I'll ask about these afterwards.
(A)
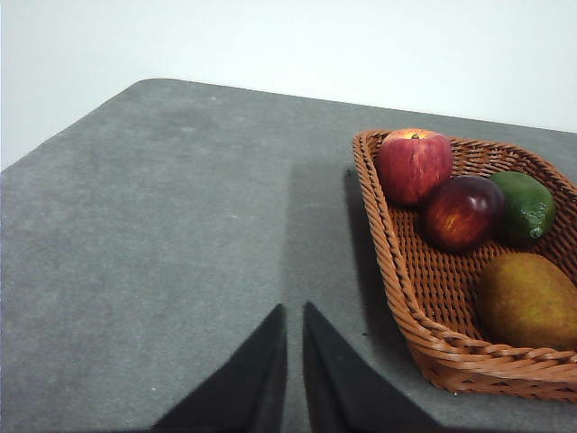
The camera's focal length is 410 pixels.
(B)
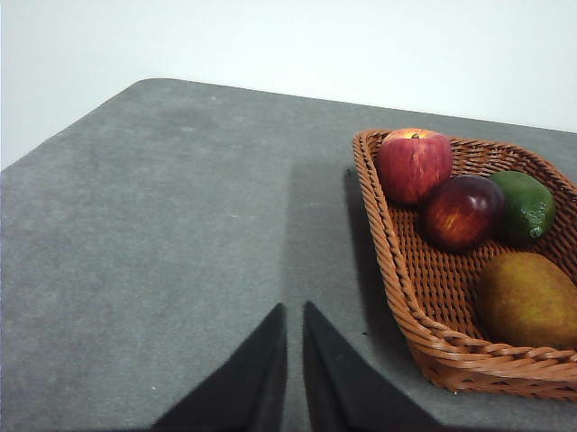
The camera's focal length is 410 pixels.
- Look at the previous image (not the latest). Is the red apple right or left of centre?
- right
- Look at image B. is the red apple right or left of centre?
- right
